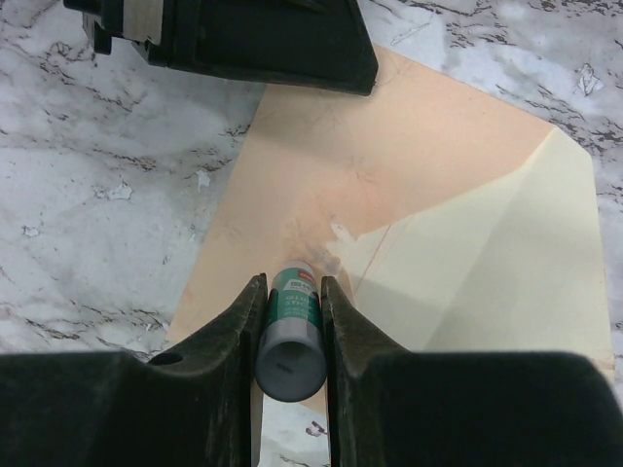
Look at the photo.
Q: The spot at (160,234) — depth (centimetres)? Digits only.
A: 18.0
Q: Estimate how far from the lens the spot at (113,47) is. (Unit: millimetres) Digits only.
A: 166
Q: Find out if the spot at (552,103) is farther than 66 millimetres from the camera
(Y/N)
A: Y
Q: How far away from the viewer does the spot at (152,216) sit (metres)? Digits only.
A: 0.179
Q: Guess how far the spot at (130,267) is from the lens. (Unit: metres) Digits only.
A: 0.186
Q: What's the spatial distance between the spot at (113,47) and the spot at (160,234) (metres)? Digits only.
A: 0.085
